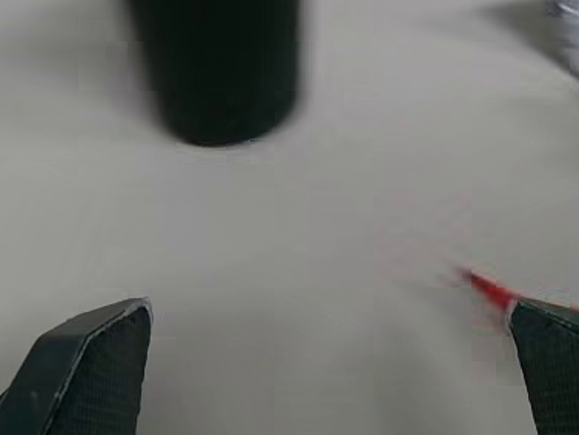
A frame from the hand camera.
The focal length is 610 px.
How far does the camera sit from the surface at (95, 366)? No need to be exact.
That's 7cm.

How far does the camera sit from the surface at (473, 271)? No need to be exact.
That's 17cm.

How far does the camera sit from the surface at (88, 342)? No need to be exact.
That's 7cm.

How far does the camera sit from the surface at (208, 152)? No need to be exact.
That's 22cm.

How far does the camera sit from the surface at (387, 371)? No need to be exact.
That's 14cm.

